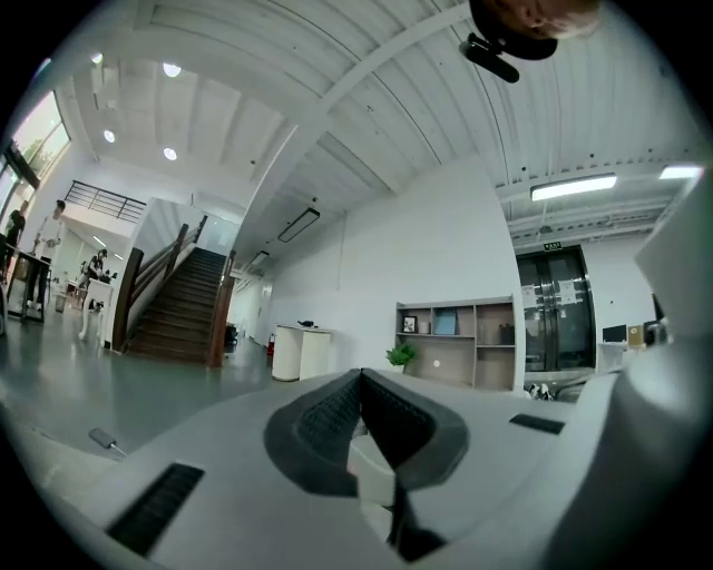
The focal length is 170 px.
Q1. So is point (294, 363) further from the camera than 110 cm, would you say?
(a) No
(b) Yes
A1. (b)

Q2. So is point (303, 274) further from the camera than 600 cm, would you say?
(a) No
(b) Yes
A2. (a)

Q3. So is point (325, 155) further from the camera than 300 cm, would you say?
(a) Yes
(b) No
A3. (b)

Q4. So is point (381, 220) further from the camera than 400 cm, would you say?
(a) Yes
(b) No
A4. (b)

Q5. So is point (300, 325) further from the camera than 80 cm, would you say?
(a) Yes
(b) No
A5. (a)

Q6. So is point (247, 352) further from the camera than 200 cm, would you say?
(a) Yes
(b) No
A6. (a)

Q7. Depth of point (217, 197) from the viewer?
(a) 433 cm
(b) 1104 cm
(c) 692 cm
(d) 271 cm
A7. (a)

